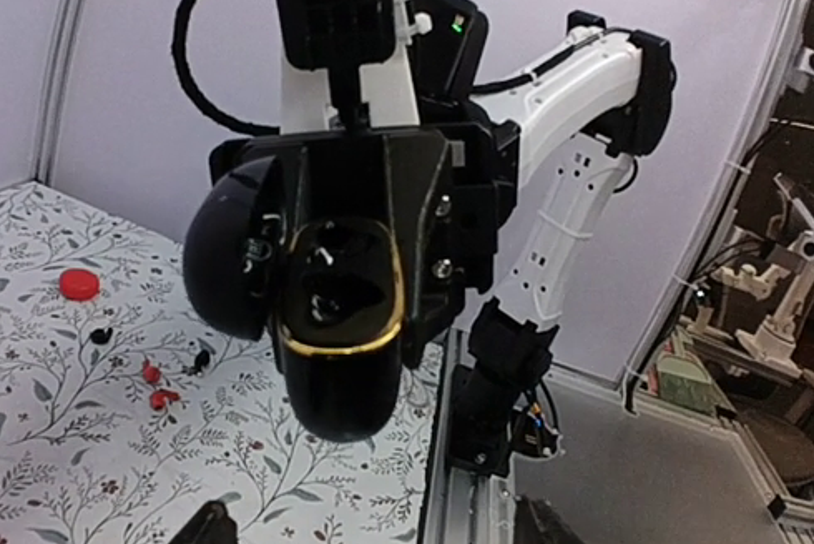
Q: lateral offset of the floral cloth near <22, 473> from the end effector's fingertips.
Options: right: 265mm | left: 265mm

left: 265mm

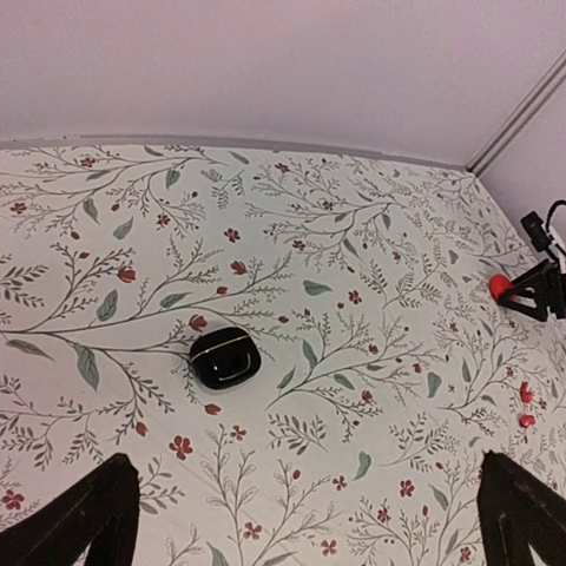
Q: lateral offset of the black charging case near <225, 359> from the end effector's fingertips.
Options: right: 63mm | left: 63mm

left: 63mm

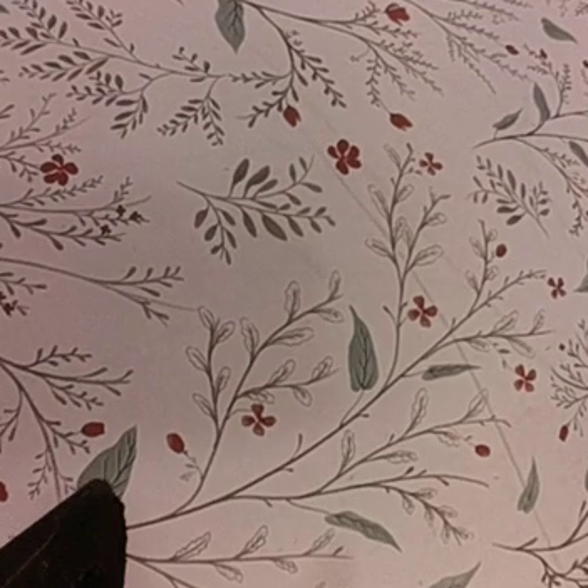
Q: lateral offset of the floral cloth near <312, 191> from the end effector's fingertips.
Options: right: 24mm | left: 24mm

left: 24mm

